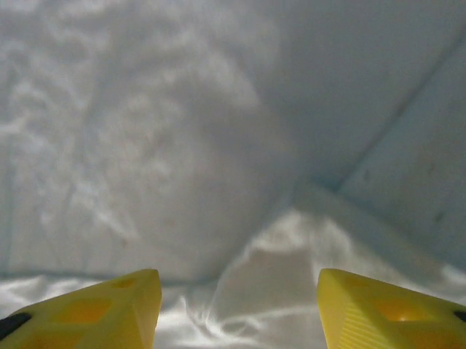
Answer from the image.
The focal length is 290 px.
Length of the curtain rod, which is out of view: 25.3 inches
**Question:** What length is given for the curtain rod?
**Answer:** 25.3 inches

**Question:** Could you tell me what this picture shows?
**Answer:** It shows a blurry close-up of pale, wrinkled material that looks like fabric, with yellow gripper fingers at the bottom edge.

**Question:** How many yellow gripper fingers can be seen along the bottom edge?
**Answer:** Two

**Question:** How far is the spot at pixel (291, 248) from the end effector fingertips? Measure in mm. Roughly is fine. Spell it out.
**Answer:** Forty-six millimetres

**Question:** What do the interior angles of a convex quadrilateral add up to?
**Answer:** They add up to 360 degrees.

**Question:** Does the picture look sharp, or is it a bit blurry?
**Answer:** It looks soft and blurry, without much crisp detail.

